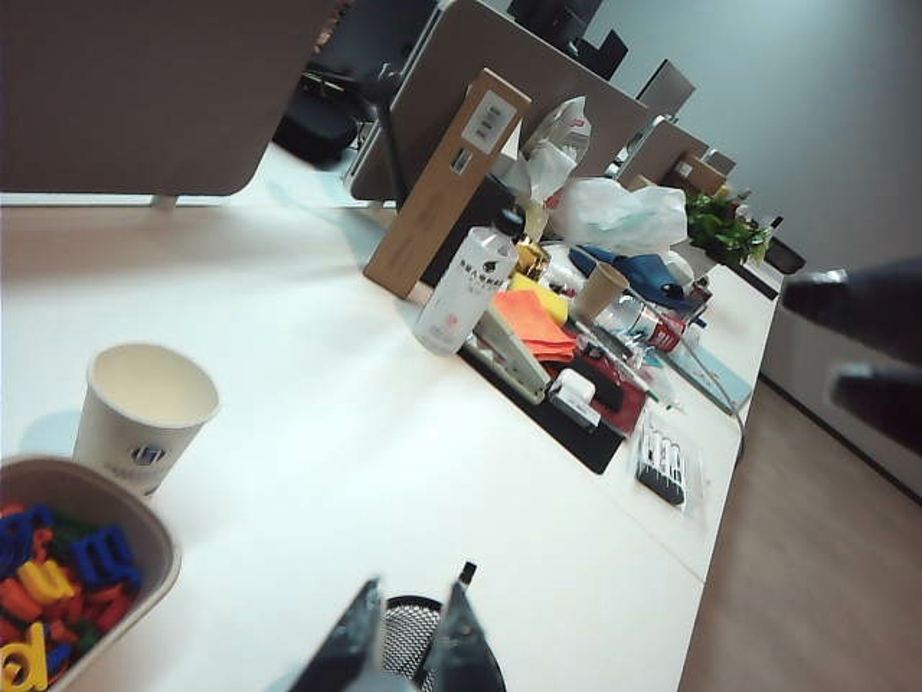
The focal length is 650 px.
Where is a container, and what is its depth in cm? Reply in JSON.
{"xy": [55, 482], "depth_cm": 36.3}
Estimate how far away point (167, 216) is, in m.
0.71
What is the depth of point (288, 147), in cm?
105.2
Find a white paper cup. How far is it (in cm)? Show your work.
Position in the image: (149, 402)
Edge pixels: (108, 473), (172, 350)
Size in the image = √((172 - 108)² + (473 - 350)²) = 139 px
Actual size ≈ 8.3 cm
Depth = focal length × actual size / size in the image = 650 × 8.3 / 139 = 38.8 cm
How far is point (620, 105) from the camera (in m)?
1.62
